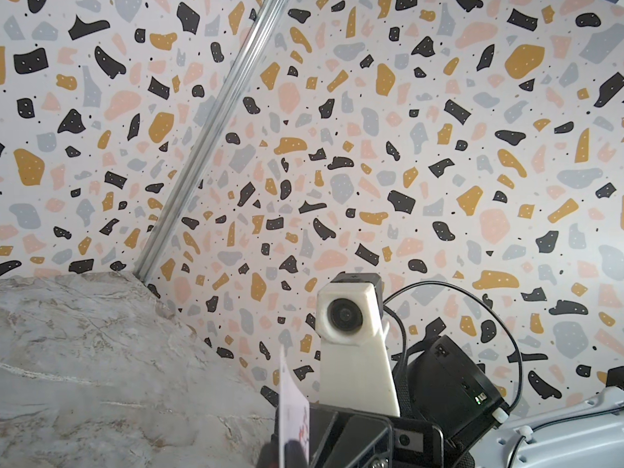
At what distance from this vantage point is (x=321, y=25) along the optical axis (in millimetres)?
775

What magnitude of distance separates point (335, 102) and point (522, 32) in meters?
0.343

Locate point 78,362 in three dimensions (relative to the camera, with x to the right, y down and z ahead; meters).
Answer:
(-0.353, 0.182, 0.466)

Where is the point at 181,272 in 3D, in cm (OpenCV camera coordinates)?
(-33.5, 9.4, 83.1)

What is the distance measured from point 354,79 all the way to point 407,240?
0.332m

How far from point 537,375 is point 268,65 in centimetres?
79.8

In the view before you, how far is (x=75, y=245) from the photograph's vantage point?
63.9cm

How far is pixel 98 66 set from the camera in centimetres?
52.3

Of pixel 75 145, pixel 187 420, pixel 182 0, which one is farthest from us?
pixel 182 0

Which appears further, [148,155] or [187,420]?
[148,155]

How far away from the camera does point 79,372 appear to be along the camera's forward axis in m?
0.452

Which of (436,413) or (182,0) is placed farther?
(182,0)

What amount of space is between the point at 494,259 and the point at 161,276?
0.755m

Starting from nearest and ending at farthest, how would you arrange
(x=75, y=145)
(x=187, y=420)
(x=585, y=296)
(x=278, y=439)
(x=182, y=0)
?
(x=278, y=439) < (x=187, y=420) < (x=75, y=145) < (x=182, y=0) < (x=585, y=296)

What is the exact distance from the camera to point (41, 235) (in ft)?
1.851

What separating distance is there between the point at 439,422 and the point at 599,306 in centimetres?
55.7

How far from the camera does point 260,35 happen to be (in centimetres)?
78.2

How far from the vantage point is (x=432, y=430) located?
0.192 meters

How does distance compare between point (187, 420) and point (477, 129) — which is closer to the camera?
point (187, 420)

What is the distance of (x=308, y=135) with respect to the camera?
0.773m

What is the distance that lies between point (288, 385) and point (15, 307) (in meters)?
0.598

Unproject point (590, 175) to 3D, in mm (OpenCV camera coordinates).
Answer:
(475, -90, 652)

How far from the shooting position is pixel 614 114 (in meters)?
0.650
